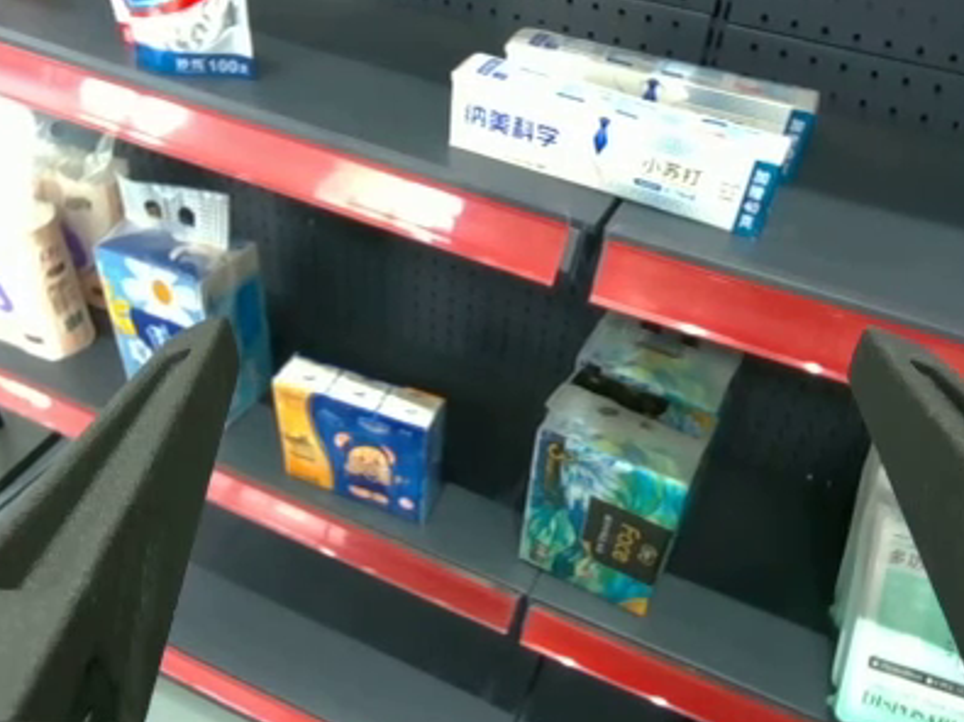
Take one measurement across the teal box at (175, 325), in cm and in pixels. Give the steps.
True span ≈ 15.7 cm
Opposite edges: (115, 336), (264, 311)
Span in the image = √((264 − 115)² + (336 − 311)²) = 151 px
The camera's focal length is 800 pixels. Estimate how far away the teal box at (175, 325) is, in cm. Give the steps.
Depth = focal length × true span / span in the image = 800 × 15.7 / 151 = 83.2 cm
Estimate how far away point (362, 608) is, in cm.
114.3
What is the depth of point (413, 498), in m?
0.79
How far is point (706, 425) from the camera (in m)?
0.68
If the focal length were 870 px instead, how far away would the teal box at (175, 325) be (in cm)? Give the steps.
Depth = focal length × true span / span in the image = 870 × 15.7 / 151 = 90.5 cm
